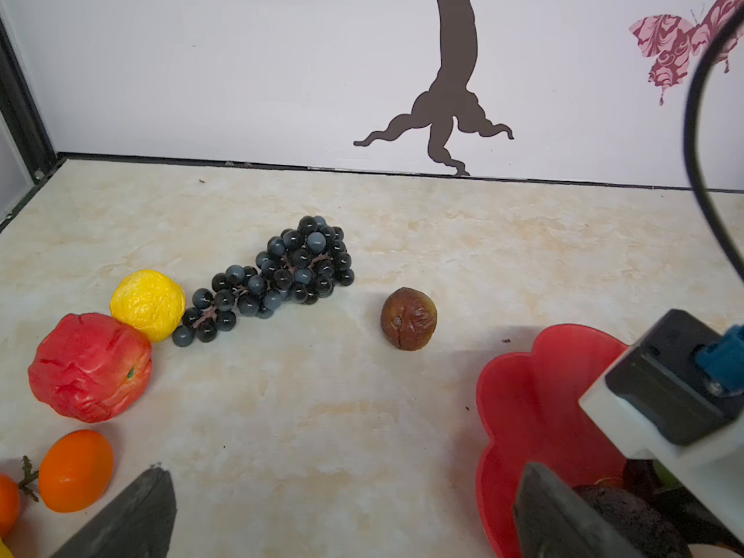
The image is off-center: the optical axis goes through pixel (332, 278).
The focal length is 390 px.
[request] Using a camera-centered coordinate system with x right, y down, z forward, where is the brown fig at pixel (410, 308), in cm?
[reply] (6.2, 3.2, 34.0)
